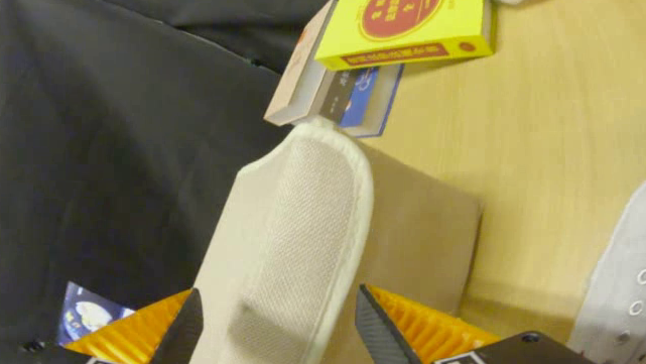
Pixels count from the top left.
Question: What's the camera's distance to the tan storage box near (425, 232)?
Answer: about 8.0 inches

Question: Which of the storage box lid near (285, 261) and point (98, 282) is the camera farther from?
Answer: point (98, 282)

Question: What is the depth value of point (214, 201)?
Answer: about 40.1 inches

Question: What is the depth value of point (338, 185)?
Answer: about 6.0 inches

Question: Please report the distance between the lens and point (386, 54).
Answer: about 14.7 inches

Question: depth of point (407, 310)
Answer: about 4.9 inches

